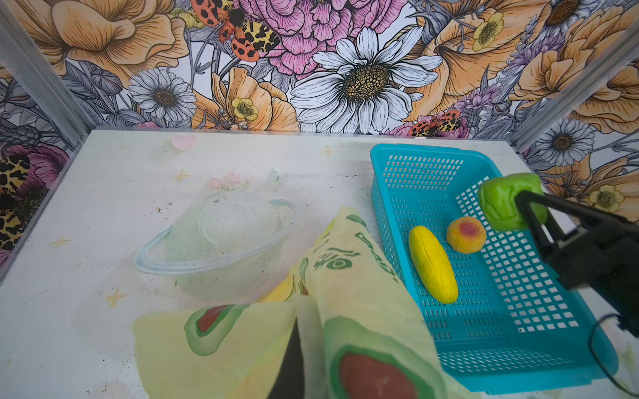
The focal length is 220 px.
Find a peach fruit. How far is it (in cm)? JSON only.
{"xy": [466, 235], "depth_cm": 41.2}
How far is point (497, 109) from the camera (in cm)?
63.0
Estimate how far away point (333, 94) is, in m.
0.533
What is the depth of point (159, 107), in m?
0.510
